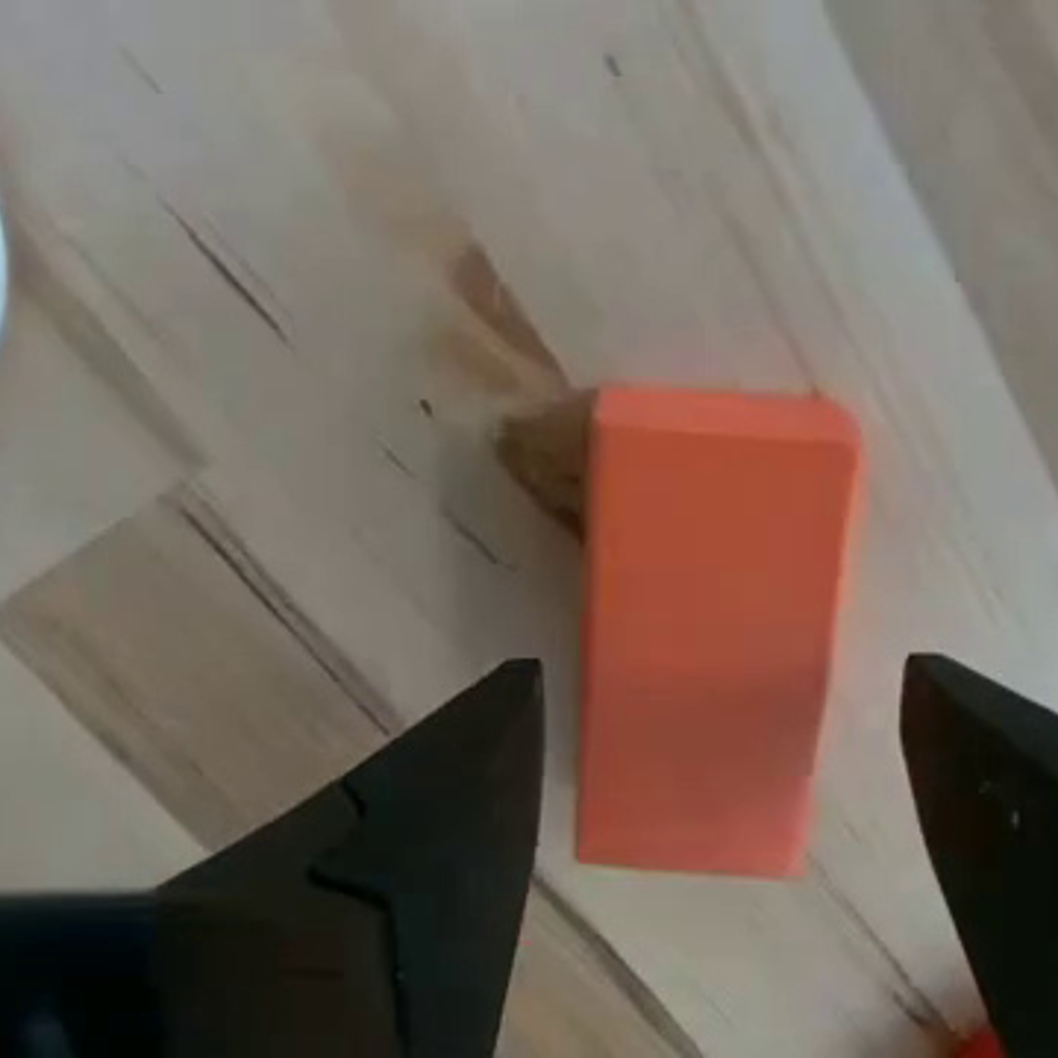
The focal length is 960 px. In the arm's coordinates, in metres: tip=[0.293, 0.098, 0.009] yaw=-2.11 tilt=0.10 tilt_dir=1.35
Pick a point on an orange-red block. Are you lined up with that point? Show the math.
Orange-red block: at (709, 627)
Going straight down, the gripper lands at: (734, 683)
Offset right in the picture ≈ -0.003 m
Offset up in the picture ≈ 0.007 m
Picture right, in the arm's axes = (cos(yaw), sin(yaw)) = (cos(-2.11), sin(-2.11)) = (-0.513, -0.858)
Picture up, in the arm's axes = (-sin(yaw), cos(yaw)) = (0.858, -0.513)
Move = offset right × picture right + offset up × picture up = -0.003 × (-0.513, -0.858) + 0.007 × (0.858, -0.513) = (0.008, -0.001) m
Goal = tip + move = (0.293, 0.098) + (0.008, -0.001) = (0.301, 0.097) m
Length of the move = √(0.008² + (-0.001)²) = 0.008 m
Lined up (within 0.02 m)? 0.008 < 0.02, so yes
